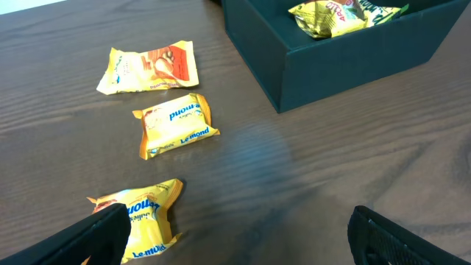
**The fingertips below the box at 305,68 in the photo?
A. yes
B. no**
A. yes

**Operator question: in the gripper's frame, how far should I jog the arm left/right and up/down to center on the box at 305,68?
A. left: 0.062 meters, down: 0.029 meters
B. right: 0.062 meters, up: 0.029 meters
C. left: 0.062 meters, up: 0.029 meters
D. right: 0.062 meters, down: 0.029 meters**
B. right: 0.062 meters, up: 0.029 meters

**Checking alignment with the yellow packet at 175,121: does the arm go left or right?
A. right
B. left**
B. left

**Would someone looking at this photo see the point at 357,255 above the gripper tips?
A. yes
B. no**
B. no

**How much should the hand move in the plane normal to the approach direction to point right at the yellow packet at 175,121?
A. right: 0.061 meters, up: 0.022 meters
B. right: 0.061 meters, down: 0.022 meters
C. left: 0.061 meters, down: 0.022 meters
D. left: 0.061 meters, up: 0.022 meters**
C. left: 0.061 meters, down: 0.022 meters

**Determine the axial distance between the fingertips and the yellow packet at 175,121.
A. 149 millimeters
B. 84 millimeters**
A. 149 millimeters

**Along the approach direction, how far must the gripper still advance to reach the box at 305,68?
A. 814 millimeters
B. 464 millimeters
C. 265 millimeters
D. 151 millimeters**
D. 151 millimeters

